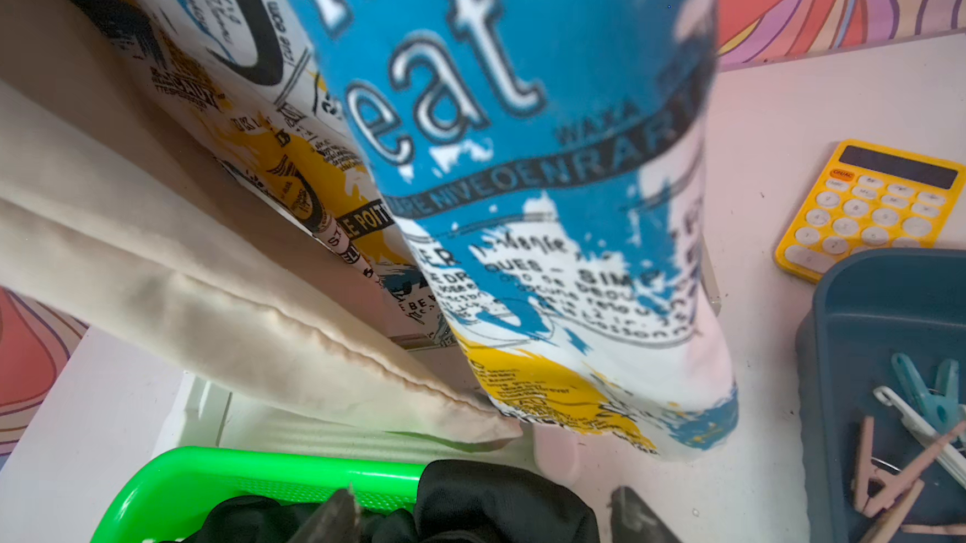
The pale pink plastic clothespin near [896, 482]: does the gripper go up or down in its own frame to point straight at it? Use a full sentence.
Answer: To aim directly at the pale pink plastic clothespin near [896, 482], the end effector must shift, in its own frame, down.
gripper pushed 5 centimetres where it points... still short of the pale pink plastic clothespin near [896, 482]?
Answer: Yes.
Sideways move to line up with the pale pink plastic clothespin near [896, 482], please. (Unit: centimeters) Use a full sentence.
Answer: The left/right gap between the gripper fingers and the pale pink plastic clothespin near [896, 482] measures 25.9 centimetres right.
